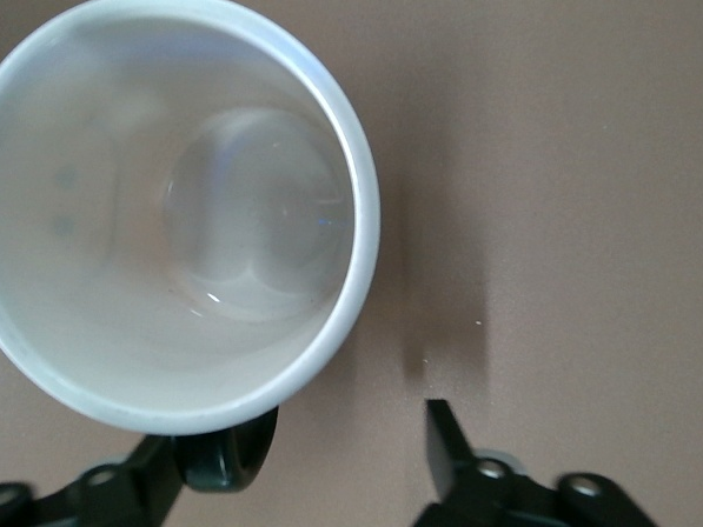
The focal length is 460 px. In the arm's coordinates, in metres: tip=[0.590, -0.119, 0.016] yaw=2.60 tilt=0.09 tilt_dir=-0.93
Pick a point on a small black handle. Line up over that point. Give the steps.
Small black handle: at (218, 461)
Spot straight below the gripper: (318, 388)
Gap right in the picture ~ -0.018 m
Gap up in the picture ~ 0.008 m (measured in the arm's xy plane; from this camera angle, the point appears below the landing spot)
Picture right, in the arm's axes = (cos(yaw), sin(yaw)) = (cos(2.60), sin(2.60)) = (-0.857, 0.516)
Picture up, in the arm's axes = (-sin(yaw), cos(yaw)) = (-0.516, -0.857)
Move = gap right * picture right + gap up * picture up = -0.018 * (-0.857, 0.516) + 0.008 * (-0.516, -0.857) = (0.011, -0.016) m
New position = tip + move = (0.590, -0.119) + (0.011, -0.016) = (0.601, -0.135) m
Length of the move = sqrt(0.011**2 + (-0.016)**2) = 0.019 m
Already lined up (within 0.02 m)? 0.019 < 0.02, so yes
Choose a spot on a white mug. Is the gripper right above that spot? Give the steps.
White mug: at (171, 198)
Spot straight below the gripper: (318, 388)
Gap right in the picture ~ -0.059 m
Gap up in the picture ~ 0.079 m
Picture right, in the arm's axes = (cos(yaw), sin(yaw)) = (cos(2.60), sin(2.60)) = (-0.857, 0.516)
Picture up, in the arm's axes = (-sin(yaw), cos(yaw)) = (-0.516, -0.857)
Move = gap right * picture right + gap up * picture up = -0.059 * (-0.857, 0.516) + 0.079 * (-0.516, -0.857) = (0.010, -0.098) m
New position = tip + move = (0.590, -0.119) + (0.010, -0.098) = (0.600, -0.217) m
Length of the move = sqrt(0.010**2 + (-0.098)**2) = 0.099 m
Lined up (within 0.02 m)? 0.099 >= 0.02, so no
